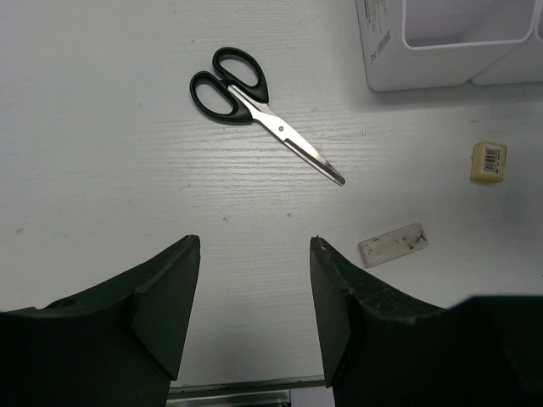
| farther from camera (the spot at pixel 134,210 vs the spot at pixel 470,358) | the spot at pixel 134,210 |
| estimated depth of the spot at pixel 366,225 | 286 millimetres |
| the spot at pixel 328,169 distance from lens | 288 millimetres |
